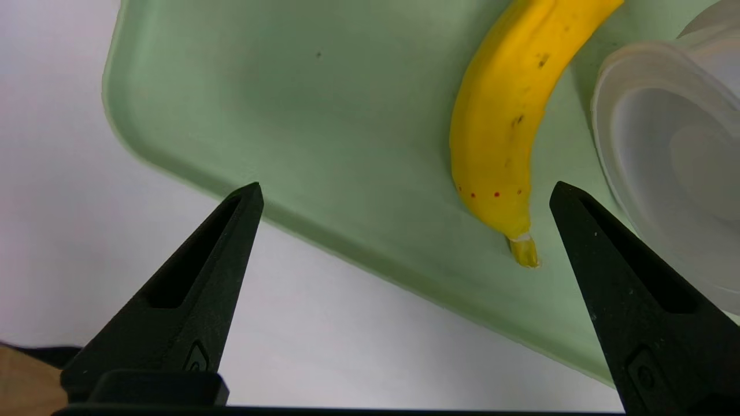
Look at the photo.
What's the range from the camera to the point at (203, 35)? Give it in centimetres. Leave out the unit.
18.2
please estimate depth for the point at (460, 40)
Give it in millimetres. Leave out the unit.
174
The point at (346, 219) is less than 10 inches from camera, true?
yes
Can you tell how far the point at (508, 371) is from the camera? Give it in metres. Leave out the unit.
0.223
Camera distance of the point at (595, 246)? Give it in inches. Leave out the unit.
3.6
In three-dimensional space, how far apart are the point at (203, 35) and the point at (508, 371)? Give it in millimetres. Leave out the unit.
248
